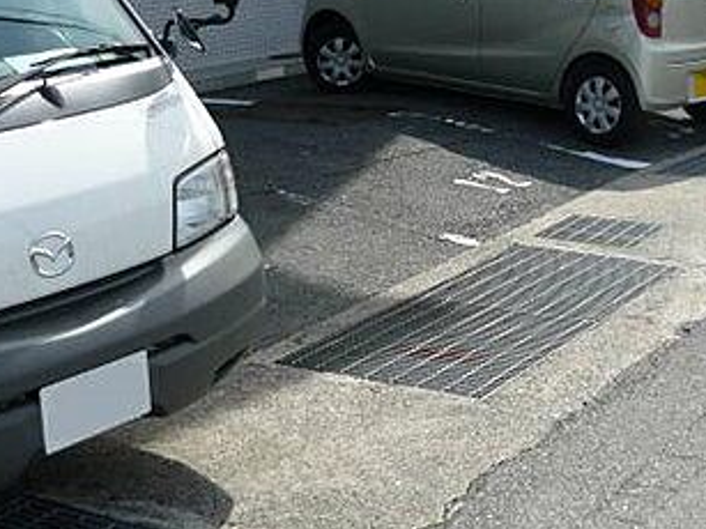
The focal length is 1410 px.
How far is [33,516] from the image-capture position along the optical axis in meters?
4.54

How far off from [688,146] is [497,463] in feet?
19.9

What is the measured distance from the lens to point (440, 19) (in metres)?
10.7

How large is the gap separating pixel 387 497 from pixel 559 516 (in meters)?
0.57

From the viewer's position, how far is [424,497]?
457cm

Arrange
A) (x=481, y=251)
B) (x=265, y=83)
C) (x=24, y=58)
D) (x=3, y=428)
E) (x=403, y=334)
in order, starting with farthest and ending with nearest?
(x=265, y=83)
(x=481, y=251)
(x=403, y=334)
(x=24, y=58)
(x=3, y=428)

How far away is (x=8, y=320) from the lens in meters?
3.83

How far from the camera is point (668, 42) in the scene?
9.61 m

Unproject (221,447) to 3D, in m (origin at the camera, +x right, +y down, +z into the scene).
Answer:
(-0.47, 0.65, 5.03)

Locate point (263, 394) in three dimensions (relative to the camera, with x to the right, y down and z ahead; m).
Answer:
(-0.35, 0.51, 5.57)

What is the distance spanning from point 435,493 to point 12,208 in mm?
1664

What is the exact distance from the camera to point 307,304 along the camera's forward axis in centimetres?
673

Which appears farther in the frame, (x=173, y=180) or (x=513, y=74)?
(x=513, y=74)

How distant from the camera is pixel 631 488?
4569mm

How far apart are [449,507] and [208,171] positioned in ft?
4.34

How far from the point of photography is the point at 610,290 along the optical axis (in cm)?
681

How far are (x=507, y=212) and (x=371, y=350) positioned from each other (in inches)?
102

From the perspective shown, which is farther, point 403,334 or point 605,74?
point 605,74

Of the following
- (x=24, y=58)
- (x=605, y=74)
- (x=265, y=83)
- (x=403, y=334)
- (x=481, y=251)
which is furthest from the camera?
(x=265, y=83)

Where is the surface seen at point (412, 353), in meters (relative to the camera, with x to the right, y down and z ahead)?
(0.26, 0.38, 6.03)

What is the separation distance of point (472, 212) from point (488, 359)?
258 centimetres

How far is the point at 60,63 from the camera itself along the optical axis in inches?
179

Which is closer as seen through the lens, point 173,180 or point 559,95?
point 173,180
